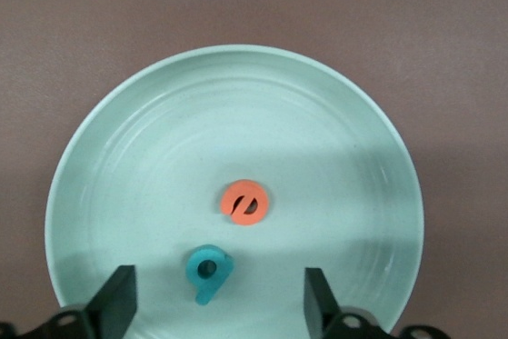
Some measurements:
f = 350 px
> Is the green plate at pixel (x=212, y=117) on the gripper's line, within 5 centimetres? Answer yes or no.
no
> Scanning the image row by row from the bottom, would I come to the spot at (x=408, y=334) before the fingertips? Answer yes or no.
yes
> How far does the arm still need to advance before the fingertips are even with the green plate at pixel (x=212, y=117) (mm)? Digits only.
42
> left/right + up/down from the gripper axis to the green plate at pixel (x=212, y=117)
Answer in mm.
8 left, 75 up
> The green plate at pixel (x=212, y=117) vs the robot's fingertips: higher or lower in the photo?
higher
